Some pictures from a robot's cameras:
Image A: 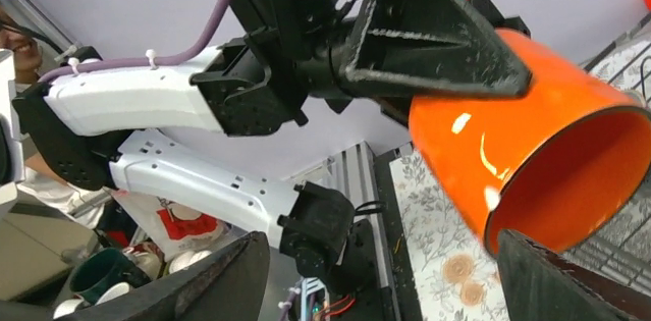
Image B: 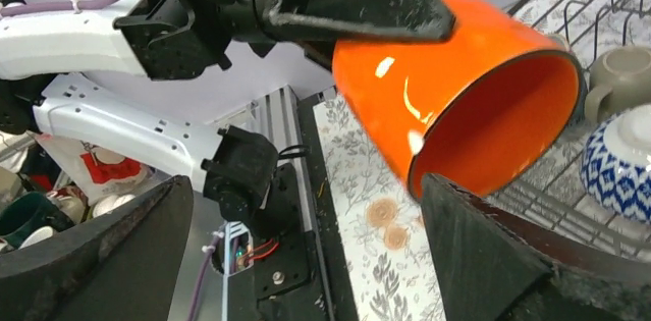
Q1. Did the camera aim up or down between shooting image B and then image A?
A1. up

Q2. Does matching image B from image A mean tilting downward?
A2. yes

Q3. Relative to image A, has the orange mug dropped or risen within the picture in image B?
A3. risen

